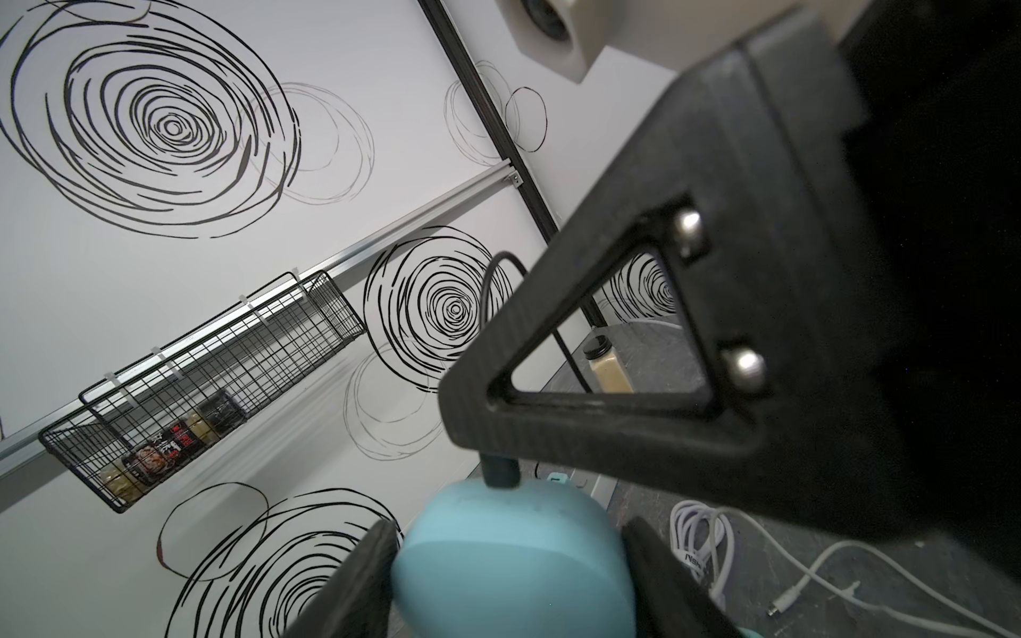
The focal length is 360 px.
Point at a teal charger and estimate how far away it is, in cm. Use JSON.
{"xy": [512, 561], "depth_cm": 7.4}
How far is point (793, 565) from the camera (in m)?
0.273
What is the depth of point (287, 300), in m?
0.528
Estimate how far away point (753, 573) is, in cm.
28.2
